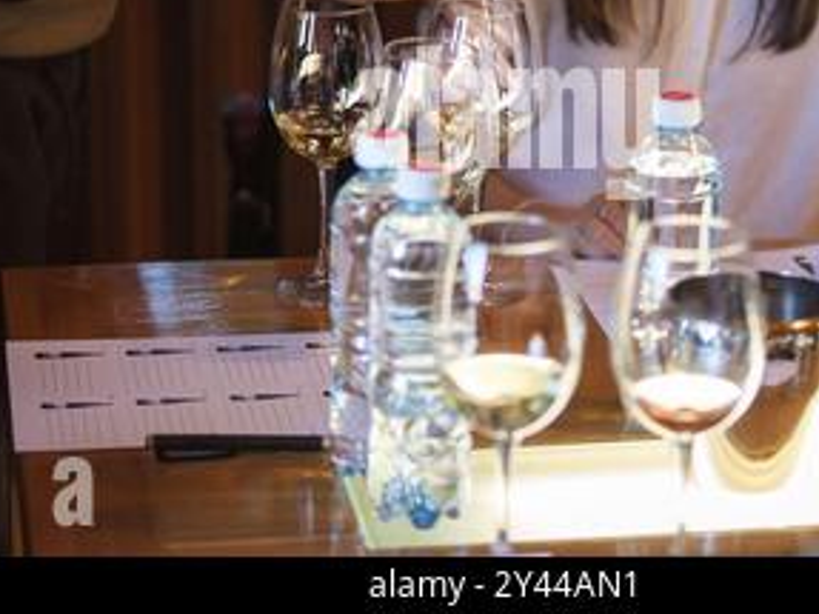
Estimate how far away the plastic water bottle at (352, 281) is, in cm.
138.5
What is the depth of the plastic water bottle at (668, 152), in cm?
165.7
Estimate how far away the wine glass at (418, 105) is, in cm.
160.4
